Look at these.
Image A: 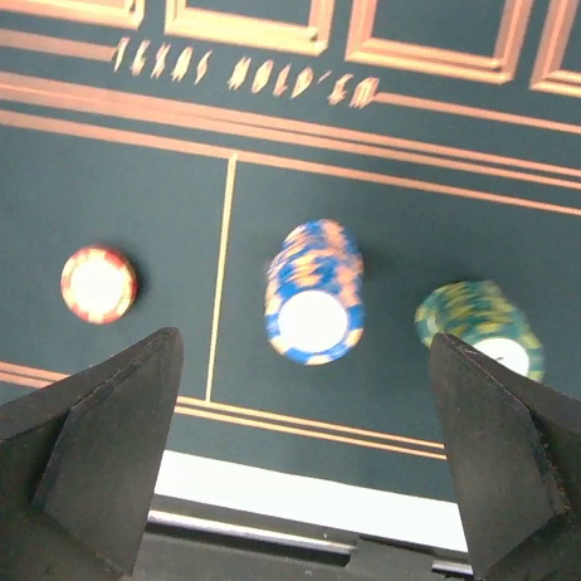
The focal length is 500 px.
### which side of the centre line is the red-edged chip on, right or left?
left

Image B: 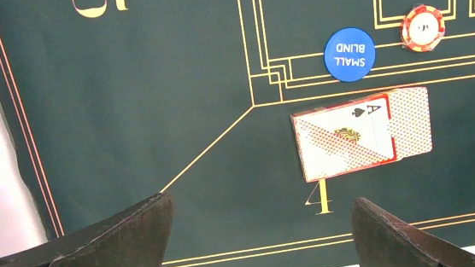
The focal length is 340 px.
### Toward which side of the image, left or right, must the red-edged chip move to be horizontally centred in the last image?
left

